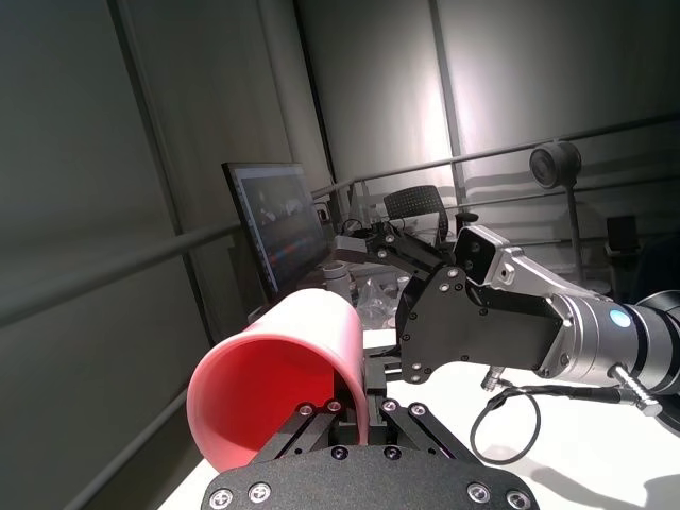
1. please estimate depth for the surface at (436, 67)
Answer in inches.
About 114.5 inches.
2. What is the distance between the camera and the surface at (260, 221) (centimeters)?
About 110.8 centimeters.
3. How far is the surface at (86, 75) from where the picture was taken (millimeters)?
About 1111 millimeters.
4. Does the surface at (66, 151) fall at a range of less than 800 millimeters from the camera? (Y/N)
N.
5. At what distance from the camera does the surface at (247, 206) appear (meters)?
About 1.052 meters.
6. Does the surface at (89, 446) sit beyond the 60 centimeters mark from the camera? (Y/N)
Y.
